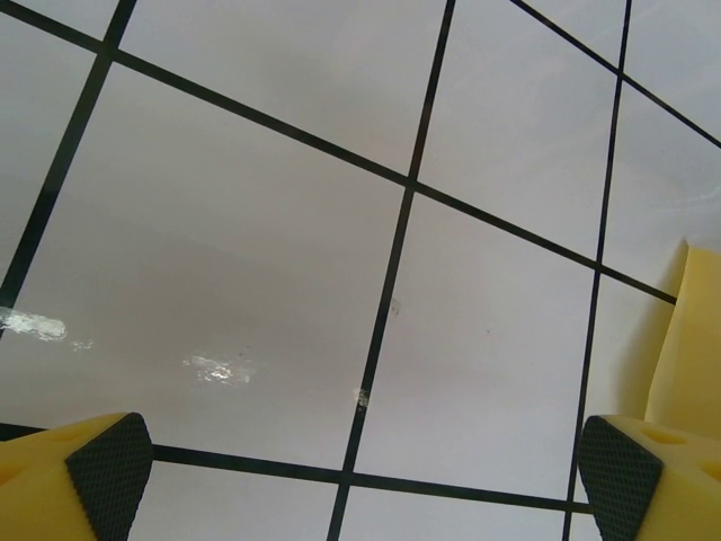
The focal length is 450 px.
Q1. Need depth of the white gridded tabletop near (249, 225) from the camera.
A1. Around 0.133 metres

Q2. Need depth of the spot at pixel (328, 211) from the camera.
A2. Around 0.144 metres

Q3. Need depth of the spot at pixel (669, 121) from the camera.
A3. Around 0.231 metres

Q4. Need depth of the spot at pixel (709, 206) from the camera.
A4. Around 0.239 metres

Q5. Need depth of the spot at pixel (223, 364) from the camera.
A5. Around 0.126 metres

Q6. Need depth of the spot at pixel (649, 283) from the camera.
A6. Around 0.210 metres

